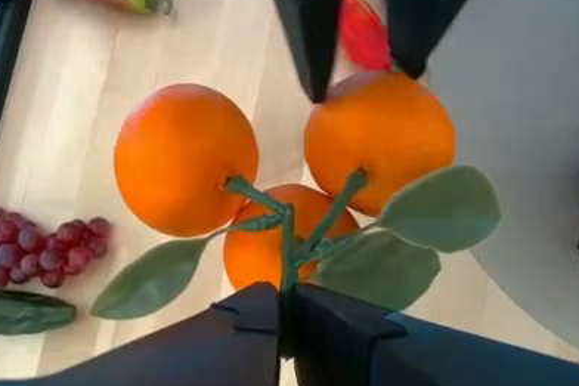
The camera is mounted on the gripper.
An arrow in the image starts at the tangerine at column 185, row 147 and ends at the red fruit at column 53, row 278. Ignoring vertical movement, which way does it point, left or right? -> left
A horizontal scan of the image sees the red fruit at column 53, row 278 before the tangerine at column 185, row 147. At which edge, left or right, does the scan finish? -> right
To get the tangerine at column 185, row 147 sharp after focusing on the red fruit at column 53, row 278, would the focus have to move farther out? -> no
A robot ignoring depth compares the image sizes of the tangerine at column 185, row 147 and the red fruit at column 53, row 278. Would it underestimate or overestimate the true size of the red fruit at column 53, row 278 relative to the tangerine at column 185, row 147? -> underestimate
